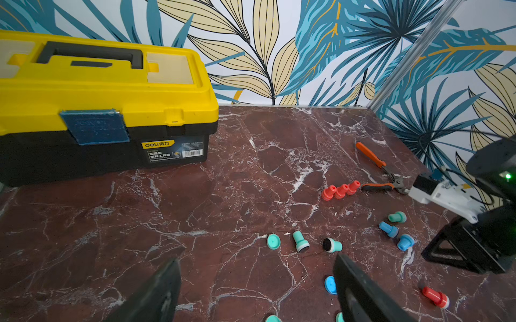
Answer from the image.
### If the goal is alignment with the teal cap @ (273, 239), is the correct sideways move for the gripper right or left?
right

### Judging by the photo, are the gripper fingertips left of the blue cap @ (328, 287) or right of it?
left

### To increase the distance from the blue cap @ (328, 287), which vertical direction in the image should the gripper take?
up

